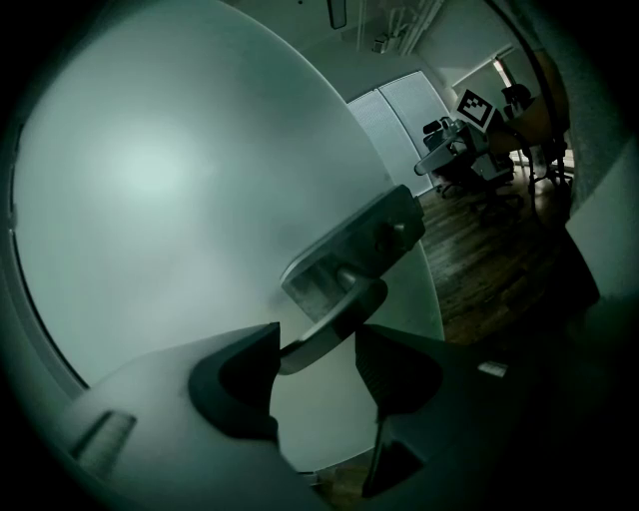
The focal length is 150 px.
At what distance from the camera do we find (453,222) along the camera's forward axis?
148.3cm

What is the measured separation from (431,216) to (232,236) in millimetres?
2503

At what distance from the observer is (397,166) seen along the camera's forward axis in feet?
8.21

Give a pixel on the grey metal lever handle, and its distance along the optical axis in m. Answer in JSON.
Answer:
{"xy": [334, 324], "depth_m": 0.085}

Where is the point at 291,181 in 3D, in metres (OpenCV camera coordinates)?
(-0.026, -0.063, 0.123)

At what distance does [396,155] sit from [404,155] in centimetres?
16.7

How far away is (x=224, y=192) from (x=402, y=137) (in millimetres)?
3514

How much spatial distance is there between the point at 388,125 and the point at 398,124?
213 millimetres

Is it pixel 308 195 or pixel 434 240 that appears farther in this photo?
pixel 434 240

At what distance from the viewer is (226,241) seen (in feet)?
0.38

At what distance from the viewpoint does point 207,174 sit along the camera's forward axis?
0.11 metres

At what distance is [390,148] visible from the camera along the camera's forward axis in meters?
2.40

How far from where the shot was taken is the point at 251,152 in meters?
0.11

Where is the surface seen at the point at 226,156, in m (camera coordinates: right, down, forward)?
(-0.084, -0.086, 0.108)

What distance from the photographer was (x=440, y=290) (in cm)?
101.0

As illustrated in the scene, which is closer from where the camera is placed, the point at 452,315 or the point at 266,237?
the point at 266,237

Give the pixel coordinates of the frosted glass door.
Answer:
(171,181)

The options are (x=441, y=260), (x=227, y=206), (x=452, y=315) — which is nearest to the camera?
(x=227, y=206)

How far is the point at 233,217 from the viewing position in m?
0.12
